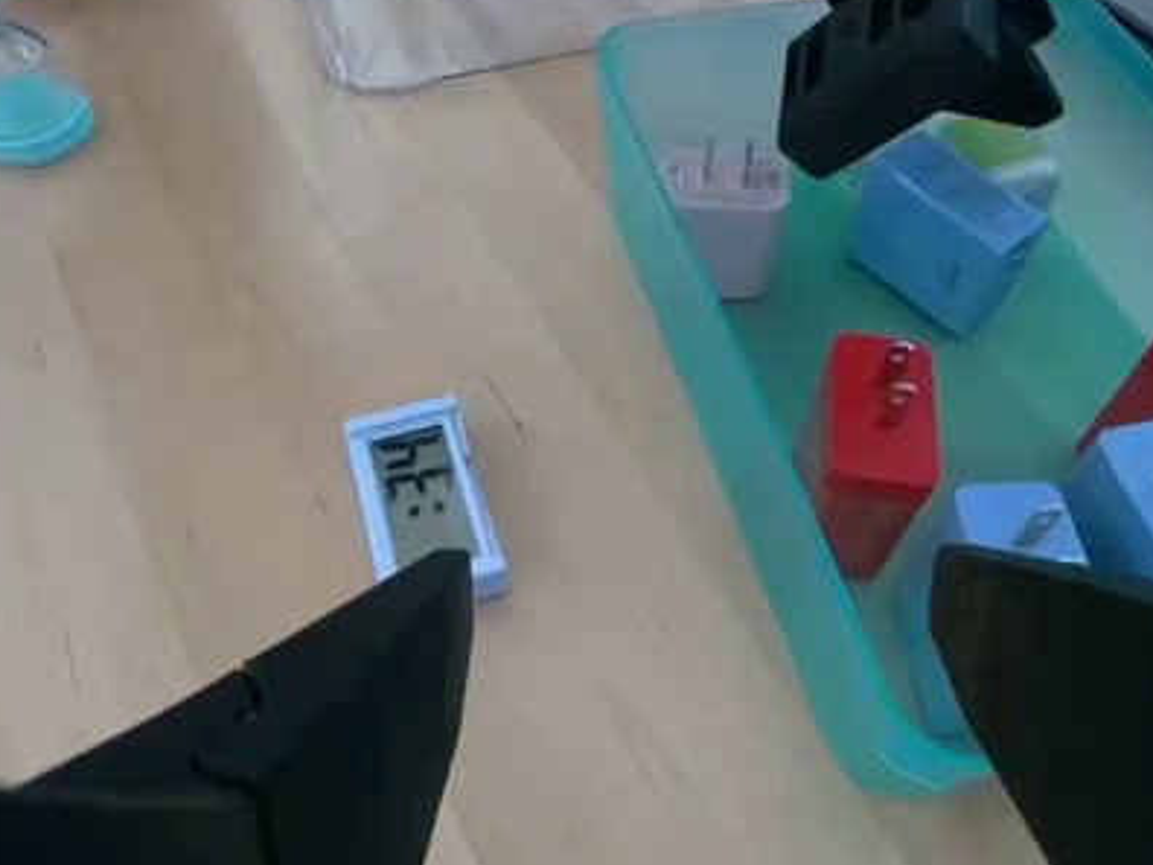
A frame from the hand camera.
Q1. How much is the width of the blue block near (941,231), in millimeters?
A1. 59 mm.

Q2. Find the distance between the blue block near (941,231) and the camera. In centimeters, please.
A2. 30.9 cm.

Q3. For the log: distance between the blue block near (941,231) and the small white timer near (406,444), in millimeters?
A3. 185 mm.

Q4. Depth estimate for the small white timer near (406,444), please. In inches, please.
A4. 11.2 in.

